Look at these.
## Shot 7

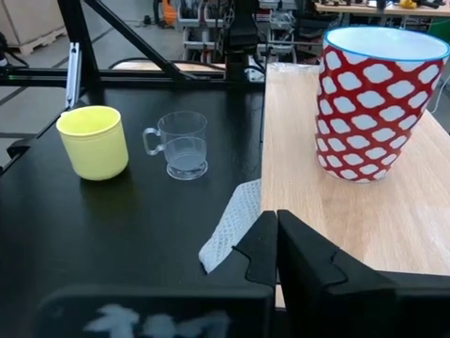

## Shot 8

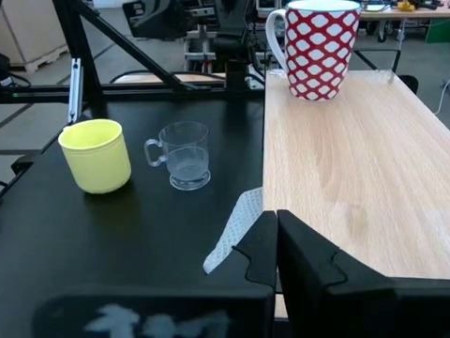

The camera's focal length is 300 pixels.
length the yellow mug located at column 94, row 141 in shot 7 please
117 millimeters
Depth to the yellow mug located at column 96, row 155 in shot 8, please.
421 millimeters
